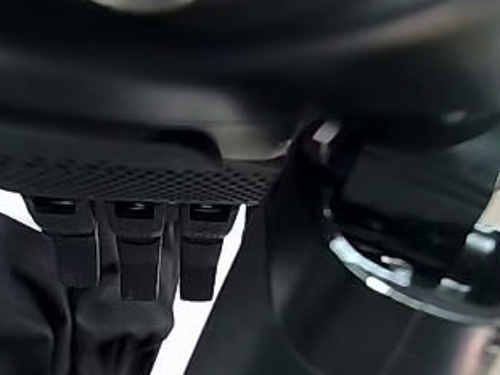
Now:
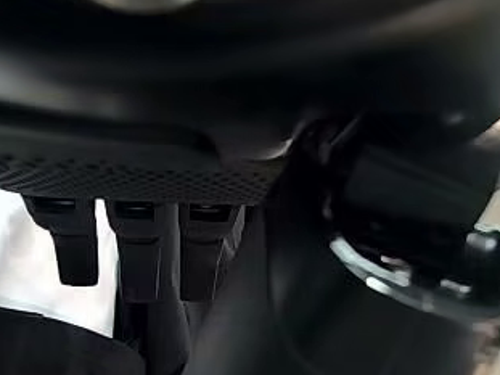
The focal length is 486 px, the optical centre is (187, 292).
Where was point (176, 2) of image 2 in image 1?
on the gripper
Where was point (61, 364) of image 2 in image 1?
out of view
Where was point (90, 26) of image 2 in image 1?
on the gripper
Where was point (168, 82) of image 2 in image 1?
on the gripper
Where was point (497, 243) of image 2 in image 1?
on the gripper
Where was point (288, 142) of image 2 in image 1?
on the gripper
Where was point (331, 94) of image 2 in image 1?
on the gripper
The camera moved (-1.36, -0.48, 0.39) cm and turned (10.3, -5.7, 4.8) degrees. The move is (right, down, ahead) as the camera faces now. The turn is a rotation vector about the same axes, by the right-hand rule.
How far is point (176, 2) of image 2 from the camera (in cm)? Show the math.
In image 1: it moves with the camera, so can't triangulate
Estimated depth ≈ 4.7 cm
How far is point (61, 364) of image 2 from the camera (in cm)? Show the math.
In image 1: out of view, so can't triangulate
Estimated depth ≈ 21.1 cm
